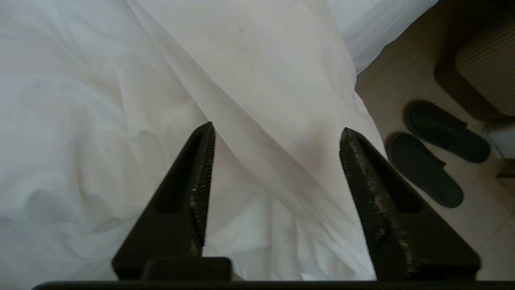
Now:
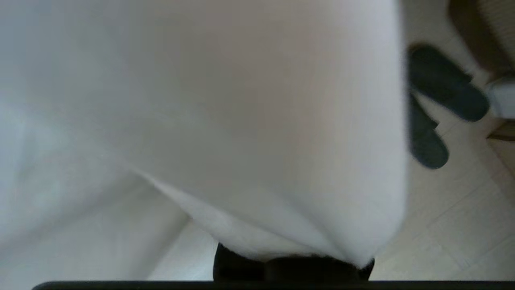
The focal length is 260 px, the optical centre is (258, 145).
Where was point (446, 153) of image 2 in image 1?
[460, 192]
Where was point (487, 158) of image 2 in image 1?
[503, 197]
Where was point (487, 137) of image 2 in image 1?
[496, 177]
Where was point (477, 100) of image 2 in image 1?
[477, 145]
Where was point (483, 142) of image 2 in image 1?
[494, 181]
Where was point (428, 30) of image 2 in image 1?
[422, 90]
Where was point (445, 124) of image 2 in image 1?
[453, 166]
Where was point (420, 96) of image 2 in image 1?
[425, 143]
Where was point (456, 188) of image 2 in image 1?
[479, 227]
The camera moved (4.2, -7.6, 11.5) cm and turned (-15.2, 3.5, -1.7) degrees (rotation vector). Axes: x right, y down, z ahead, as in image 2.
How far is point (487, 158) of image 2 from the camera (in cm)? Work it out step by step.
Match in image 1: (503, 197)
Lens distortion: small
Corrected for the turn = (503, 197) rotated by (15.2, -3.5, 1.7) degrees = (470, 133)
Parallax in y = 133 - 158 = -25 px
Pixels from centre = 133 - 145 = -12 px
Depth = (focal length * move down - pixels from centre * move ahead) / parallax = (260 * (-7.6) - (-12) * 11.5) / (-25) = (-1976 - (-138)) / (-25) = -1838 / (-25) = 73.5 cm
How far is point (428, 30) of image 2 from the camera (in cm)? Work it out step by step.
Match in image 1: (422, 90)
Lens distortion: small
Corrected for the turn = (422, 90) rotated by (15.2, -3.5, 1.7) degrees = (417, 21)
Parallax in x = 417 - 428 = -11 px
Pixels from centre = 417 - 258 = 159 px
Depth = (focal length * move right - pixels from centre * move ahead) / parallax = (260 * 4.2 - 159 * 11.5) / (-11) = (1092 - 1828.5) / (-11) = -736.5 / (-11) = 67.0 cm
